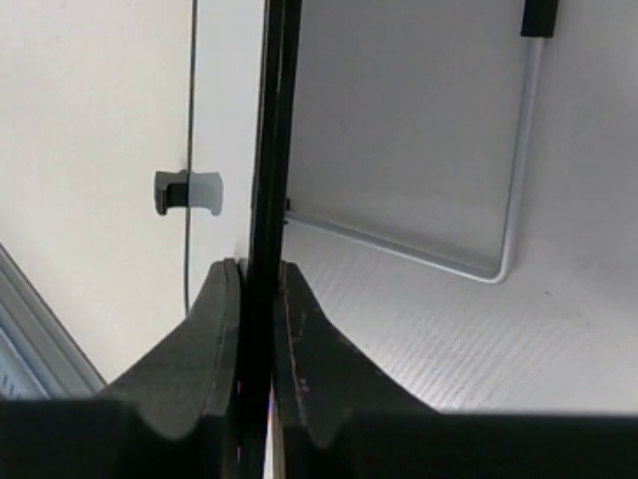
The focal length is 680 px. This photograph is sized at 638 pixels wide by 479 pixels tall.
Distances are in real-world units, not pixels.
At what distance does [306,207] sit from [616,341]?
13.7cm

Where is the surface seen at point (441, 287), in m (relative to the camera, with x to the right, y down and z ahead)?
(0.049, 0.019, 0.283)

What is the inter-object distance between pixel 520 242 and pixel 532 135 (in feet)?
0.131

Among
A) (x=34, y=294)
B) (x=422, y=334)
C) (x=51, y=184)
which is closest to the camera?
(x=422, y=334)

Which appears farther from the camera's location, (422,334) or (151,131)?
(151,131)

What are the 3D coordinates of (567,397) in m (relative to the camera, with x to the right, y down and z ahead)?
(0.091, 0.058, 0.263)

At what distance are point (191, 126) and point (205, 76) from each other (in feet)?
0.096

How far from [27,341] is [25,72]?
0.676 feet

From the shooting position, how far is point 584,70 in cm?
22.7

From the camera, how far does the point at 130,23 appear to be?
35.5 cm

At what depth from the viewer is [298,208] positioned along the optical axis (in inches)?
12.52

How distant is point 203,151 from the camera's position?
1.131 feet

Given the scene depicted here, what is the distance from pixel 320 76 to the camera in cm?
29.0

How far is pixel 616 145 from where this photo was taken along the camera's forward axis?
22.8 centimetres

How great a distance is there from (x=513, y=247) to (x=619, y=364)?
0.175ft

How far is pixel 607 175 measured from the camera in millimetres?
232

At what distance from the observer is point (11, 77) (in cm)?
44.2

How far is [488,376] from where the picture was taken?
0.920 feet

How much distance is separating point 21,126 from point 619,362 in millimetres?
385

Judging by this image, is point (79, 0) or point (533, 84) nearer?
point (533, 84)

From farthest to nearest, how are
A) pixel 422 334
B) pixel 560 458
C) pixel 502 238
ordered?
pixel 422 334 → pixel 502 238 → pixel 560 458

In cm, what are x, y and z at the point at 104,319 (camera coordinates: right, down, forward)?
(-14.2, 5.2, 44.4)
